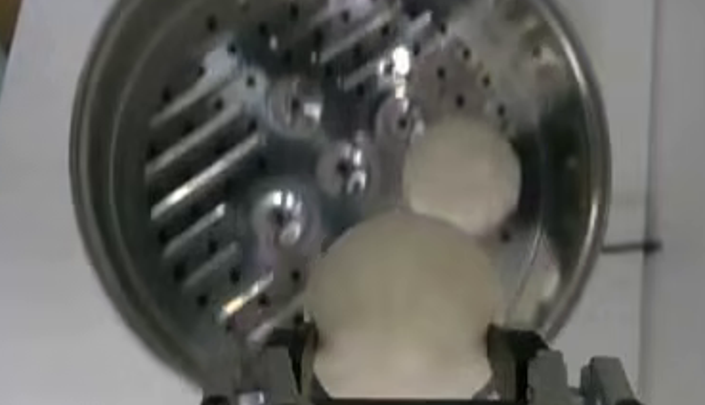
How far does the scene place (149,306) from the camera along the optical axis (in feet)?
1.148

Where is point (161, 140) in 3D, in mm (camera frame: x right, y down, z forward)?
(-115, -38, 385)

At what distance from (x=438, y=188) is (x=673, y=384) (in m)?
0.340

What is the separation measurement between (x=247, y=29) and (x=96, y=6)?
22.3 cm

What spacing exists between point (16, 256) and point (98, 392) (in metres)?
0.126

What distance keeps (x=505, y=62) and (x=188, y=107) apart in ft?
0.690

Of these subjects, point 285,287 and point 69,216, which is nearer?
point 285,287

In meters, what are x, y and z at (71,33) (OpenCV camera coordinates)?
(-0.239, -0.144, 0.544)

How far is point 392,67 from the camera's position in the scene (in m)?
0.423

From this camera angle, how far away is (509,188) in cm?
38.9

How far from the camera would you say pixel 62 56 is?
0.540m

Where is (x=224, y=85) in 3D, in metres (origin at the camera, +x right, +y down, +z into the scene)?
(-0.080, -0.073, 0.396)

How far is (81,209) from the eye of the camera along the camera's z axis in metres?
0.307

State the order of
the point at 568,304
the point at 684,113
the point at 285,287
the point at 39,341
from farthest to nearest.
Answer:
the point at 684,113
the point at 39,341
the point at 285,287
the point at 568,304

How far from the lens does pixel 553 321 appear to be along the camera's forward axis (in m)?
0.347

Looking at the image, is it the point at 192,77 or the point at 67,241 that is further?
the point at 67,241

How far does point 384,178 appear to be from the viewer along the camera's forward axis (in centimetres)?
41.3

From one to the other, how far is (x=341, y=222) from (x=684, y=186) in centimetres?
36.4

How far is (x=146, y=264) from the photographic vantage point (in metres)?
0.374

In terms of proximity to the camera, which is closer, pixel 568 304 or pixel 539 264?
pixel 568 304

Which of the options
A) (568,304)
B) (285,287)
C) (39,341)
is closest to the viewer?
(568,304)

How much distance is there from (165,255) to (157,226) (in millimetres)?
18

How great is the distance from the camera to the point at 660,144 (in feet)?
2.018
